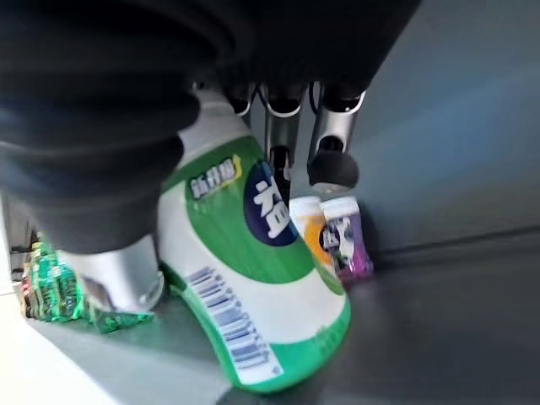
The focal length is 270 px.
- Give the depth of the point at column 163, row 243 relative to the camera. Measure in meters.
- 0.084 m.
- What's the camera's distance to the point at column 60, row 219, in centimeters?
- 6.3 cm.
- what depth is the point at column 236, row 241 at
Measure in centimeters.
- 8.6 cm.
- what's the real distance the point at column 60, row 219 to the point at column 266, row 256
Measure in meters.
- 0.056 m.
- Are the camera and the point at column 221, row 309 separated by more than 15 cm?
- Nope.
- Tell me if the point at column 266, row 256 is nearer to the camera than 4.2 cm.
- Nope.
